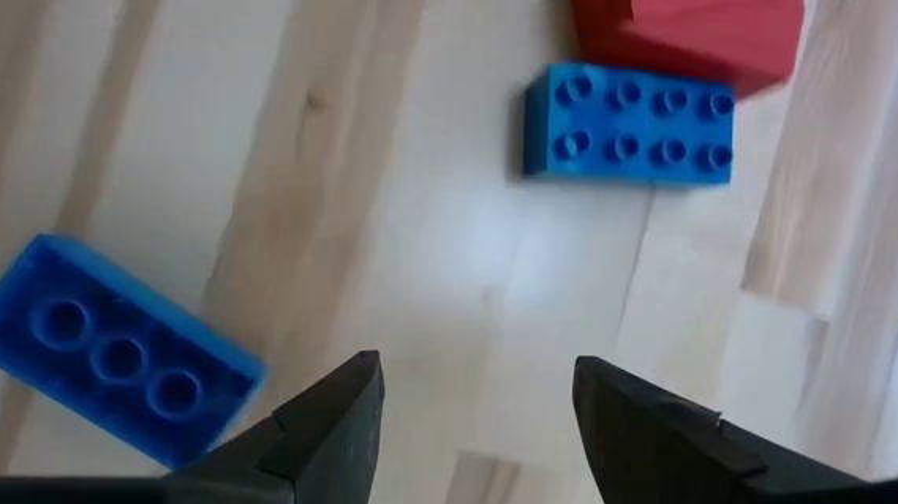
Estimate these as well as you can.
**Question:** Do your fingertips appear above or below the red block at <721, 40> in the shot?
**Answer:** Below

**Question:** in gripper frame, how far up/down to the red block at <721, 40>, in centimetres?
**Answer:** Up 7.2 centimetres

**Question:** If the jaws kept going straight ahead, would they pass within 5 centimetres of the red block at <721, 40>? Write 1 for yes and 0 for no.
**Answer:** 0

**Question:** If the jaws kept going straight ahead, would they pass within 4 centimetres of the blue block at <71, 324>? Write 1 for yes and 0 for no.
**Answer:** 0

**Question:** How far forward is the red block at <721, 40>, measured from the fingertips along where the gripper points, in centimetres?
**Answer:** About 7.5 centimetres

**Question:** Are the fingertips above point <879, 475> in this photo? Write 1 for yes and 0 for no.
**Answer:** 1

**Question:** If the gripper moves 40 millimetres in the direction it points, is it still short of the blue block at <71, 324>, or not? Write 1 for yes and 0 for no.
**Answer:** 0

